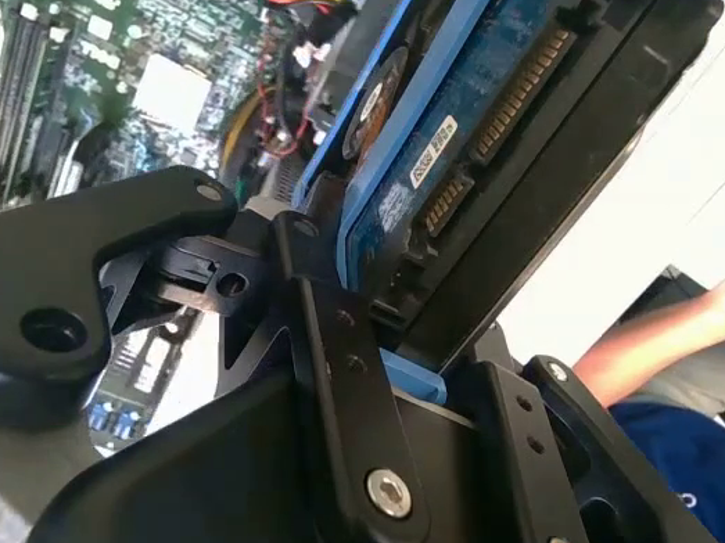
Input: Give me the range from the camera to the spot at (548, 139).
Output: It's 9 cm away.
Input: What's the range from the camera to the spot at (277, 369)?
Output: Close to 9 cm.
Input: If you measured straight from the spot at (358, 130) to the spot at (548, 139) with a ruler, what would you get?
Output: Straight line: 8 cm.
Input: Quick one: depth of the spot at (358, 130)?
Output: The depth is 16 cm.
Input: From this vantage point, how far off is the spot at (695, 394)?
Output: The spot at (695, 394) sits about 103 cm away.
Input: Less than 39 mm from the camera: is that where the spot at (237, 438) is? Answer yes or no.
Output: No.
